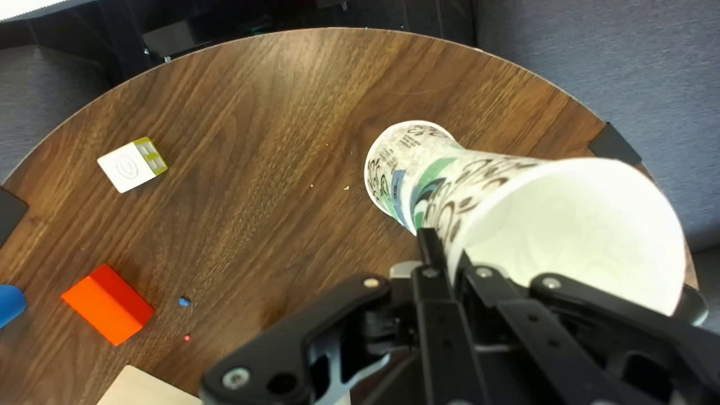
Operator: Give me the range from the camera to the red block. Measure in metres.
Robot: 0.331 metres
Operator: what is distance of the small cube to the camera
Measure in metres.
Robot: 0.306 metres
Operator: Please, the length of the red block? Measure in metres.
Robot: 0.060 metres
